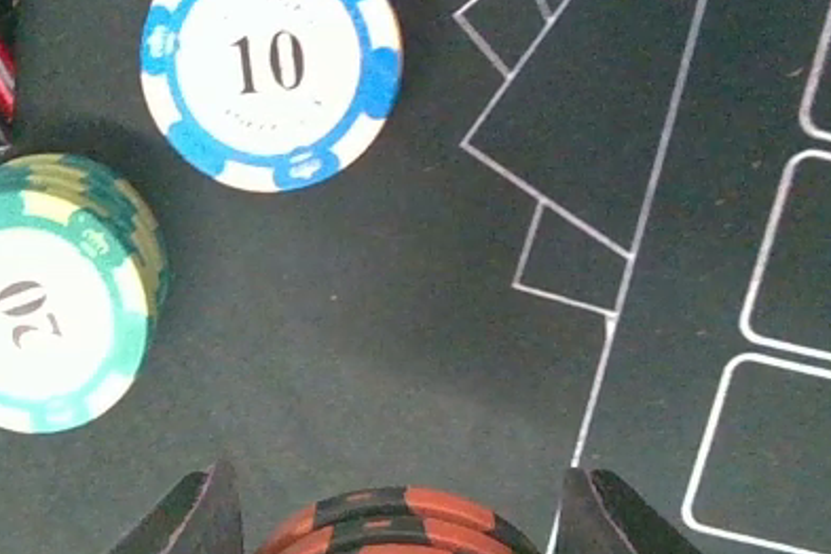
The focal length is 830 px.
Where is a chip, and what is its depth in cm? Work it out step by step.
Pixel: (269, 41)
Endpoints: (153, 117), (387, 0)
Size in pixels = √((387 - 153)² + (117 - 0)²) = 262 px
Physical size ≈ 4.1 cm
Depth = focal length × physical size / size in pixels = 830 × 4.1 / 262 = 13.0 cm
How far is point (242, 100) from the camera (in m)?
0.127
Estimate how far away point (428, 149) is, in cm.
13.9
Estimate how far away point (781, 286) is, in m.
0.138
